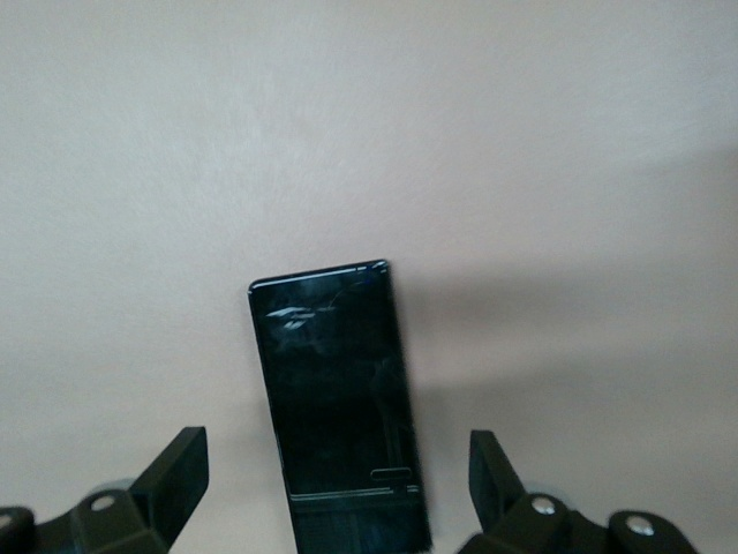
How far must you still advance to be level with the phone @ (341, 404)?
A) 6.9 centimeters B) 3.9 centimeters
A

